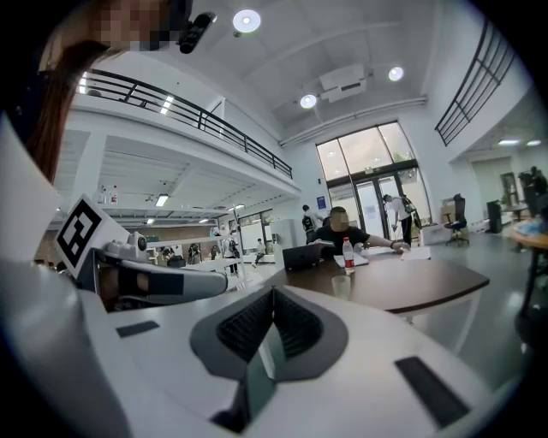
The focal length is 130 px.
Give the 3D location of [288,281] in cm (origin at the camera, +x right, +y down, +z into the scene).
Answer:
(8.7, 39.1, 79.5)

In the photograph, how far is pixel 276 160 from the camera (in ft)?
13.539

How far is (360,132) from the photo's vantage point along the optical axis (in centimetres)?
372.9

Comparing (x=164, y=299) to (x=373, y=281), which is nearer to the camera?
(x=164, y=299)

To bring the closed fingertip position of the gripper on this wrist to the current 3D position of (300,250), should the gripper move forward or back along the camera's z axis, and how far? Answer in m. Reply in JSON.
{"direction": "forward", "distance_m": 0.839}

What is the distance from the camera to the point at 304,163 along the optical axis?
4.618m

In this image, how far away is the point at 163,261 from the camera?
12.532ft

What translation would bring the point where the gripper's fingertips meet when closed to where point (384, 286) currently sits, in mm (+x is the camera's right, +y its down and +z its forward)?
(509, 243, 346)

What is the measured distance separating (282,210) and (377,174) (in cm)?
366.8

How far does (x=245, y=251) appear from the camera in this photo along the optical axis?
617.3 cm

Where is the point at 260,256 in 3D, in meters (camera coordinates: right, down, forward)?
(-0.665, 1.544, 5.668)

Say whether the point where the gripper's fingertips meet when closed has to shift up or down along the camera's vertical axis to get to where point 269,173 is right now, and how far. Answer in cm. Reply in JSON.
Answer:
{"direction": "up", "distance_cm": 124.8}

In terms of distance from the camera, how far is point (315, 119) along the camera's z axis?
4016 mm

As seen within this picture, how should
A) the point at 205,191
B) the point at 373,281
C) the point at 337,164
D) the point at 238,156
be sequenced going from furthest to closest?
the point at 337,164 > the point at 205,191 > the point at 238,156 > the point at 373,281

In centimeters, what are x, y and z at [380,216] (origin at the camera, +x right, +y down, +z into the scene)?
(342.1, -16.5, 353.6)

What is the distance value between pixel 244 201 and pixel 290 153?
2705mm

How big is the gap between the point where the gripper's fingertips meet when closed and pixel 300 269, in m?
0.999

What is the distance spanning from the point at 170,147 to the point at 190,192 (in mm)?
2001

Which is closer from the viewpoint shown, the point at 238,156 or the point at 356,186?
the point at 238,156

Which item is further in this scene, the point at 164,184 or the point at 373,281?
the point at 164,184

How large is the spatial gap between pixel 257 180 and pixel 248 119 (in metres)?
2.430

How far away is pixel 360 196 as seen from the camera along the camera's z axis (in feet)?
12.749

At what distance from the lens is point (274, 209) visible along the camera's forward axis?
17.263 feet

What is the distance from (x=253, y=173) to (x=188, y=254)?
207.05 inches

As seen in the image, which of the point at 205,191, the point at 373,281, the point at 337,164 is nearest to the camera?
the point at 373,281

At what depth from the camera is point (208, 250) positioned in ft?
20.545

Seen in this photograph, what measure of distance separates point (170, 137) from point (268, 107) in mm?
3929
